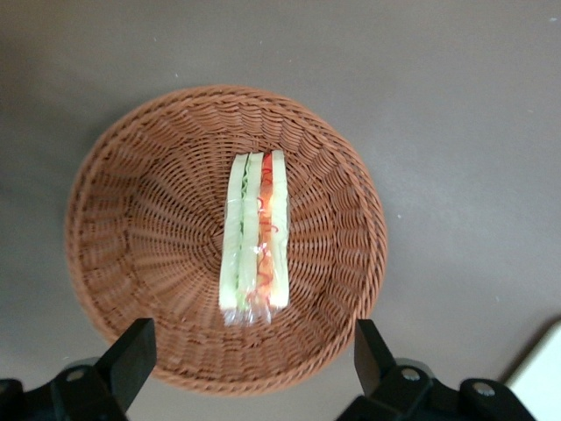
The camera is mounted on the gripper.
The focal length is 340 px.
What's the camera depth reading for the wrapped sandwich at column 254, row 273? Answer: 0.241 meters from the camera.
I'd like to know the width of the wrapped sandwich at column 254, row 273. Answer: roughly 0.049 meters
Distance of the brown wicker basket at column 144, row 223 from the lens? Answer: Somewhere near 0.345 meters.
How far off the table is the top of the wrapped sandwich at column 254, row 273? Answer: It reaches 0.132 meters.
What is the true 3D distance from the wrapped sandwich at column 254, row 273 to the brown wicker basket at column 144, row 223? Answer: Around 0.163 meters.
